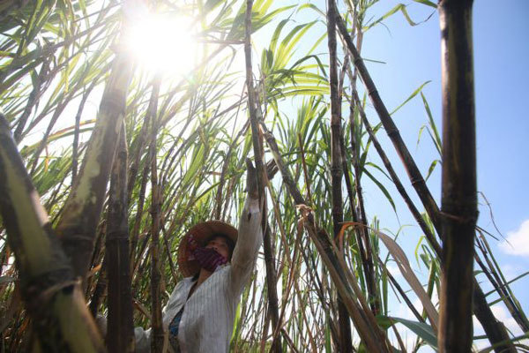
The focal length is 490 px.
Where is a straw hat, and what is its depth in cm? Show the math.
Position in the image: (201, 239)
Endpoints: (178, 266), (223, 221)
Size in pixels = √((223 − 178)² + (266 − 221)²) = 64 px
Real size ≈ 34.1 cm
Depth = focal length × real size ÷ size in pixels = 490 × 34.1 ÷ 64 = 261.1 cm
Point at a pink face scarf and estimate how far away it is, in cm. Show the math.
Position in the image: (204, 256)
Endpoints: (188, 243), (221, 265)
Size in pixels = √((221 − 188)² + (265 − 243)²) = 40 px
Real size ≈ 20.9 cm
Depth = focal length × real size ÷ size in pixels = 490 × 20.9 ÷ 40 = 256.0 cm
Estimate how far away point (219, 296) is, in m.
2.270
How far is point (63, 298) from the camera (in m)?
0.688
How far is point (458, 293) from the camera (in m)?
0.705
